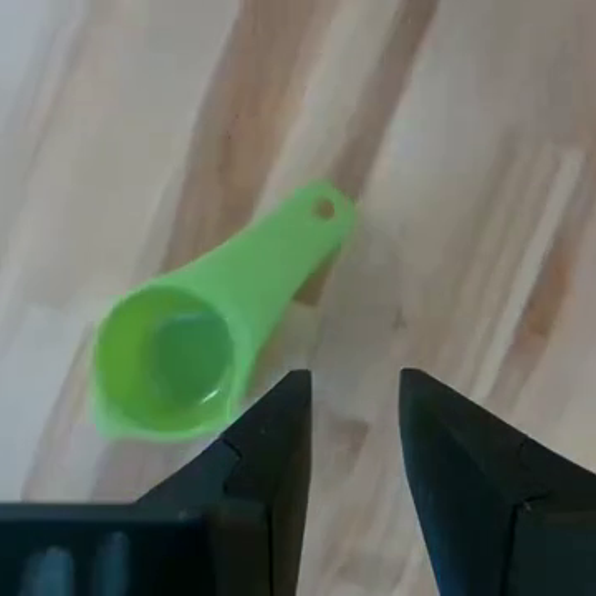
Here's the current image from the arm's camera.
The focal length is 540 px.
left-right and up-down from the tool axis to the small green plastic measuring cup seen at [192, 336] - 7 cm to the left / 5 cm down.
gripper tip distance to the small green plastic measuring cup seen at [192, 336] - 16 cm.
